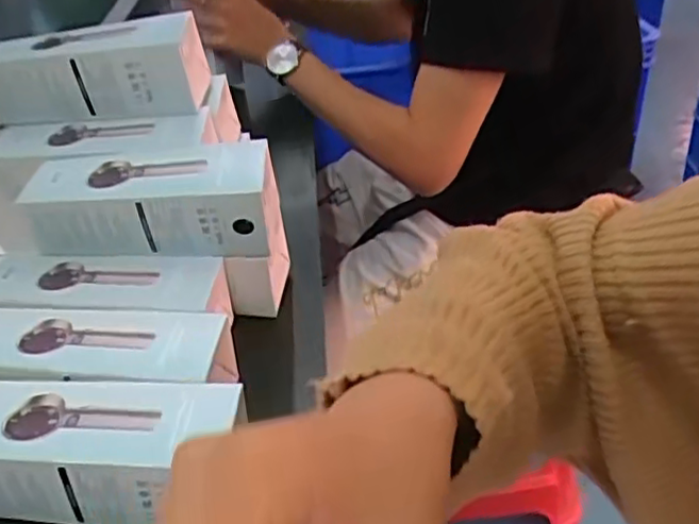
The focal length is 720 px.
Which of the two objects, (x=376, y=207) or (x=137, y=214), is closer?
(x=137, y=214)

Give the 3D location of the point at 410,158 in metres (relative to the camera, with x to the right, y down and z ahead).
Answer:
(0.064, -0.110, 0.761)

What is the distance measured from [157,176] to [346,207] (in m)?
0.60

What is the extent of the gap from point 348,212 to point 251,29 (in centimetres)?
31.8

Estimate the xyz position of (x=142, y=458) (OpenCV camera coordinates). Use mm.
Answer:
(-102, 97, 350)

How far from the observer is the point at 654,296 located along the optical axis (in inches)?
12.50

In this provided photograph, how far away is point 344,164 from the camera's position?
1071 millimetres

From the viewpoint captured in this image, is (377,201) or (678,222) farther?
(377,201)

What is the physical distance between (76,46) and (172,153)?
0.11 metres

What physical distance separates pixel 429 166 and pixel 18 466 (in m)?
0.53

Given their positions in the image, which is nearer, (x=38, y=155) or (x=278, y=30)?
(x=38, y=155)

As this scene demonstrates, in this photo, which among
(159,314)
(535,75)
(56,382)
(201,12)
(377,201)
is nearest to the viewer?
(56,382)

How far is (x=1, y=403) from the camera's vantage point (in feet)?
1.24

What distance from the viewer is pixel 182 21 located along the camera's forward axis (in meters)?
0.55

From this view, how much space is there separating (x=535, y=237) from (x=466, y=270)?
0.157 feet

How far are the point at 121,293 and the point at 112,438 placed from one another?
0.409 ft

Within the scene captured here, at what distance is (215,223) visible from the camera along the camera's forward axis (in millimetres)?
471

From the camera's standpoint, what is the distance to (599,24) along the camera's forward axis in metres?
0.83

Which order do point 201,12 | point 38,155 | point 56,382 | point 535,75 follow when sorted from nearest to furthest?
1. point 56,382
2. point 38,155
3. point 535,75
4. point 201,12

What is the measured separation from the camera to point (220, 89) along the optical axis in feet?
1.91

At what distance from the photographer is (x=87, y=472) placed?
1.153 ft

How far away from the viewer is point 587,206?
370mm

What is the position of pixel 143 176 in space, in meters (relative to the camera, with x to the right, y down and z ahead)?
(-0.137, -0.056, 0.468)
